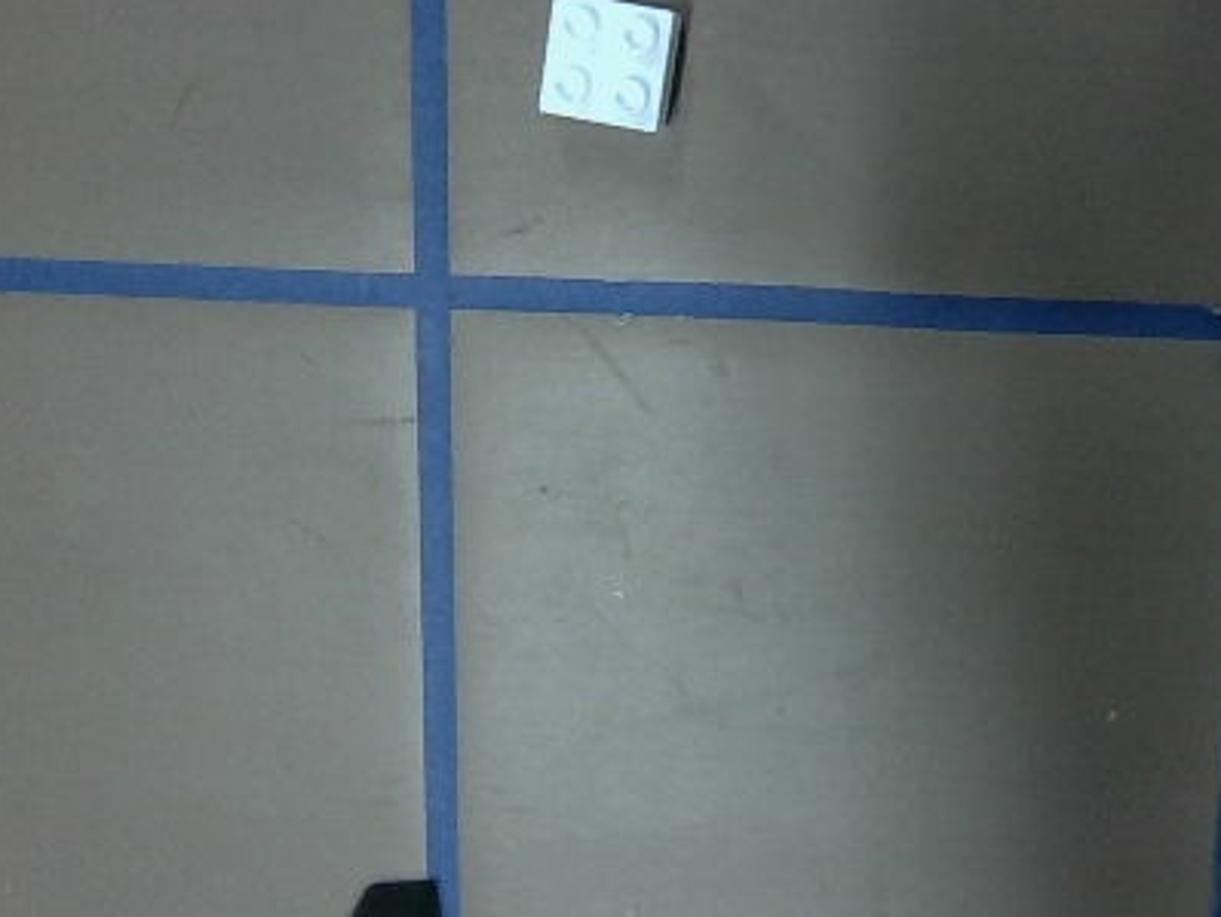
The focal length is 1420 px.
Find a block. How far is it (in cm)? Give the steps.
Pixel: (615, 53)
Endpoints: (546, 51), (673, 73)
Size in pixels = sqrt((673 - 546)**2 + (73 - 51)**2) = 129 px
Physical size ~ 3.3 cm
Distance = focal length * physical size / size in pixels = 1420 * 3.3 / 129 = 36.3 cm
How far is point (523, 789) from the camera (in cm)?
40.7
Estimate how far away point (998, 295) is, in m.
0.372
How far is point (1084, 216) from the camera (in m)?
0.367
